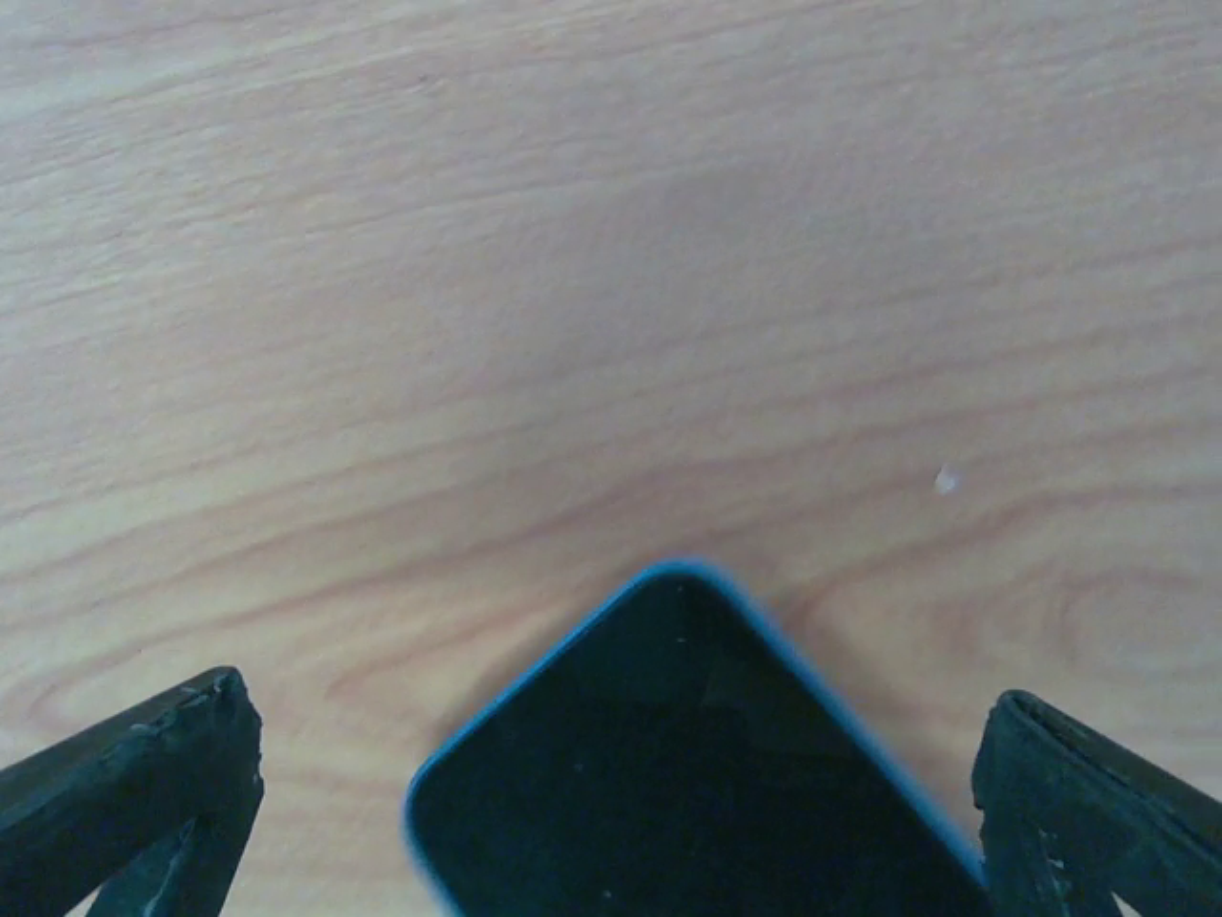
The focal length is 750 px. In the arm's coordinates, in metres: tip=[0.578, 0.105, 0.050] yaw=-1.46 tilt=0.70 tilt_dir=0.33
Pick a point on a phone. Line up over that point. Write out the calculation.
Phone: pixel (673, 768)
Going straight down, the gripper lands at: (653, 685)
Error right in the image ≈ 0.004 m
Error up in the image ≈ -0.013 m
Image right, in the arm's axes = (cos(yaw), sin(yaw)) = (cos(-1.46), sin(-1.46)) = (0.111, -0.994)
Image up, in the arm's axes = (-sin(yaw), cos(yaw)) = (0.994, 0.111)
Move = error right × image right + error up × image up = 0.004 × (0.111, -0.994) + (-0.013) × (0.994, 0.111) = (-0.012, -0.005) m
New position = tip + move = (0.578, 0.105) + (-0.012, -0.005) = (0.566, 0.100) m
Length of the move = √((-0.012)² + (-0.005)²) = 0.013 m
Already lined up (within 0.02 m)? 0.013 < 0.02, so yes
